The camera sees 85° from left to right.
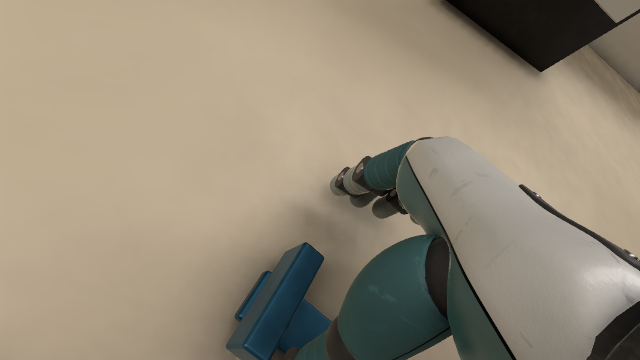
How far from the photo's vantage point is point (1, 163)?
0.154 m

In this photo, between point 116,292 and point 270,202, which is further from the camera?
point 270,202

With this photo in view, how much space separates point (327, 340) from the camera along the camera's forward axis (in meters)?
0.121

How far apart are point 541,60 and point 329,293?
1.988 ft

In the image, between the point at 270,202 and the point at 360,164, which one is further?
the point at 270,202

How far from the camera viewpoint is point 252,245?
0.203m

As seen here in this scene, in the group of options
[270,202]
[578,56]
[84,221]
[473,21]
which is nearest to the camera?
[84,221]

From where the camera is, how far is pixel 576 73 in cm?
76.6

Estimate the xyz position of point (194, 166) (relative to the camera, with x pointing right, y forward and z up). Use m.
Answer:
(-0.073, 0.202, 0.008)

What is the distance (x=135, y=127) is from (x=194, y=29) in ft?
0.297

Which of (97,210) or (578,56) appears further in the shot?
(578,56)

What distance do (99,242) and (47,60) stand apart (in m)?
0.101

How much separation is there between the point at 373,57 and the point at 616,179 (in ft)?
1.870

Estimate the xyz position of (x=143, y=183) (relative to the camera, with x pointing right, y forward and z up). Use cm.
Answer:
(-9.3, 18.3, -0.2)

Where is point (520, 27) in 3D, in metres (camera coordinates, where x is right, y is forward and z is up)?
(0.315, 0.547, 0.240)

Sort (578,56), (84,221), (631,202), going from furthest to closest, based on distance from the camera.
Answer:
(578,56)
(631,202)
(84,221)

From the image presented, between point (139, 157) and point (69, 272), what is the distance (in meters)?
0.064

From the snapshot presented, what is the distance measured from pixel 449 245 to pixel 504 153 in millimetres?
388

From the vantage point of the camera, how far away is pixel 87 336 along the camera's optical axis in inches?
5.80

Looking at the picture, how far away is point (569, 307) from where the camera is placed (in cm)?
6.3

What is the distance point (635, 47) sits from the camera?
3.115 feet

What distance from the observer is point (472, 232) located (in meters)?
0.087

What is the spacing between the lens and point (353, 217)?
9.98 inches
